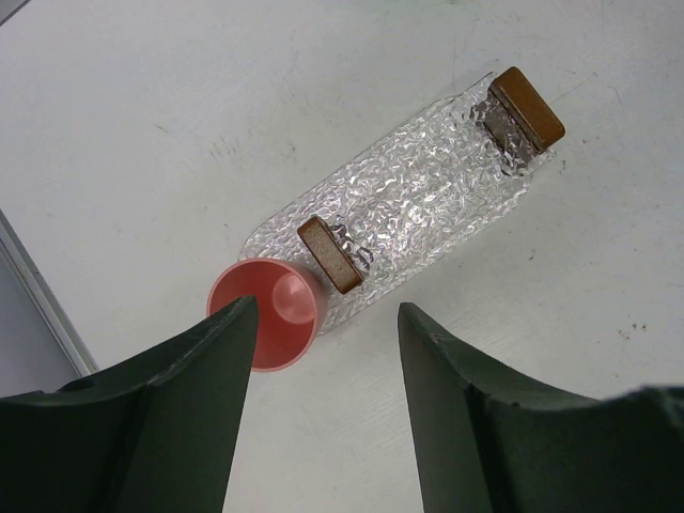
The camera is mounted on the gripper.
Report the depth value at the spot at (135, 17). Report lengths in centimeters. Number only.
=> 40.4
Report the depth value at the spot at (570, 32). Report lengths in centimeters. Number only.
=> 35.1
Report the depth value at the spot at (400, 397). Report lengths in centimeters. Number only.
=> 38.0
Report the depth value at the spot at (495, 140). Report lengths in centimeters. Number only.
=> 34.3
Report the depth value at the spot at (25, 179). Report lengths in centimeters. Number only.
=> 42.6
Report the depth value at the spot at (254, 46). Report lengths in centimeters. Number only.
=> 38.9
